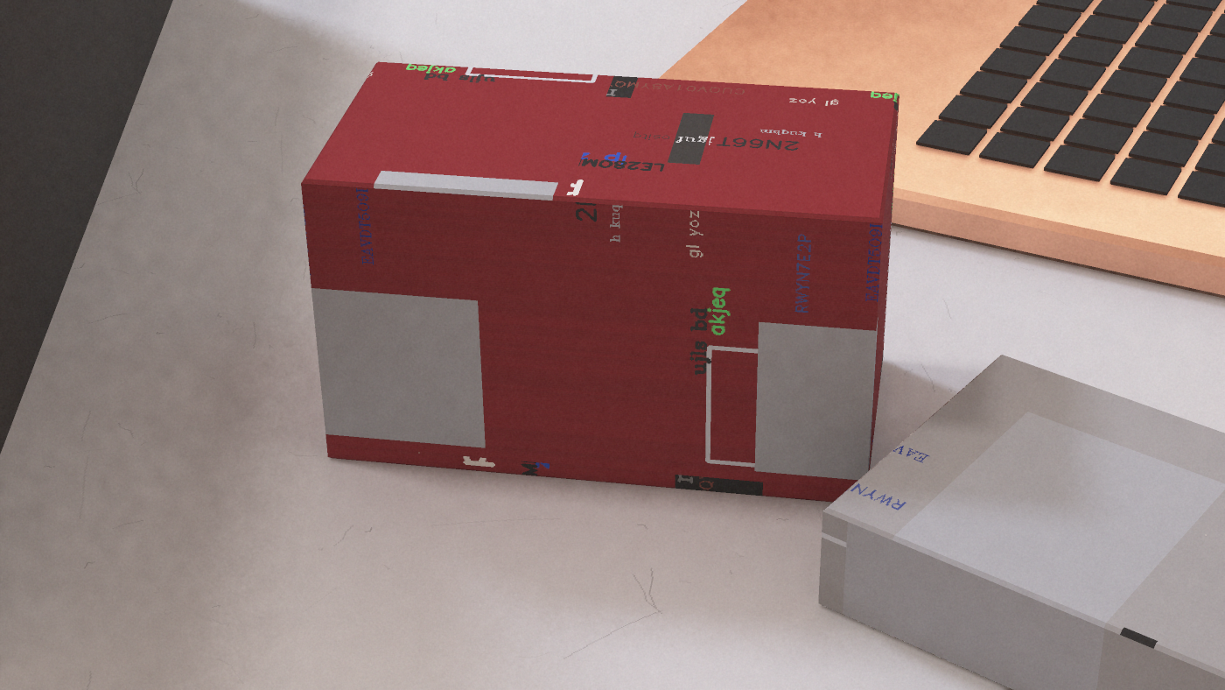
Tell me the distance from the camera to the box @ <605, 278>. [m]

0.477 m

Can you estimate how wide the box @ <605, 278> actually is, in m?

0.129 m

